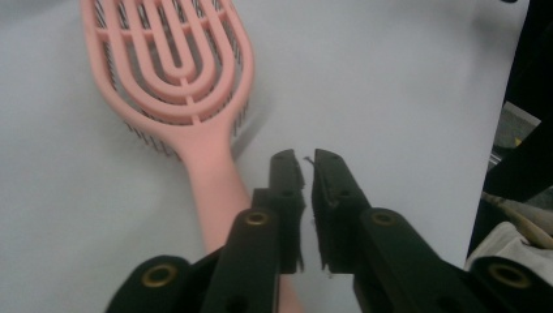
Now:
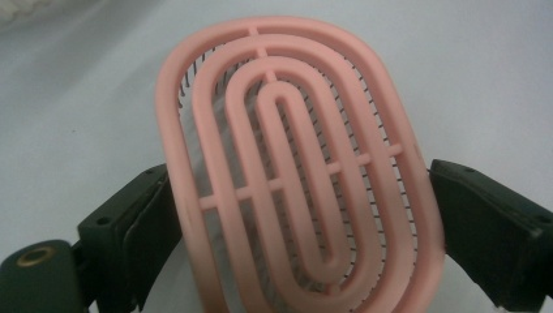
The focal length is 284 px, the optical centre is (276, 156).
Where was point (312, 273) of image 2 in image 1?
[170, 70]
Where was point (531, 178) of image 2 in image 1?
[356, 84]
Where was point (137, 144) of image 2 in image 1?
[73, 48]
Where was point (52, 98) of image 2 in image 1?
[15, 21]
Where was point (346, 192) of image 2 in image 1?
[194, 36]
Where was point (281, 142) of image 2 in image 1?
[156, 15]
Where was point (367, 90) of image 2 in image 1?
[213, 0]
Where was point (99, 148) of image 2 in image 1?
[45, 48]
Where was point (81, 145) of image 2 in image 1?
[32, 45]
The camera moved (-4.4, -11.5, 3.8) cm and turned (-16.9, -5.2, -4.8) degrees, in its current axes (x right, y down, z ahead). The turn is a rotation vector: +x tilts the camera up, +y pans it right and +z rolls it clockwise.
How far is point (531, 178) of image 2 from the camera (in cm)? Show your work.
Match in image 1: (356, 84)
Lens distortion: small
Without the rotation = (356, 84) rotated by (16.9, 5.2, 4.8) degrees = (408, -10)
Shift in y = -10 - 178 = -188 px
Pixels from centre = -10 - 156 = -166 px
Depth = (focal length * move down - pixels from centre * move ahead) / shift = (284 * (-11.5) - (-166) * 3.8) / (-188) = (-3266 - (-630.8)) / (-188) = -2635.2 / (-188) = 14.0 cm
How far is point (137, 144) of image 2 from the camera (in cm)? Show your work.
Match in image 1: (73, 48)
Lens distortion: small
Without the rotation = (73, 48) rotated by (16.9, 5.2, 4.8) degrees = (92, -71)
Shift in y = -71 - 144 = -215 px
Pixels from centre = -71 - 156 = -227 px
Depth = (focal length * move down - pixels from centre * move ahead) / shift = (284 * (-11.5) - (-227) * 3.8) / (-215) = (-3266 - (-862.6)) / (-215) = -2403.4 / (-215) = 11.2 cm
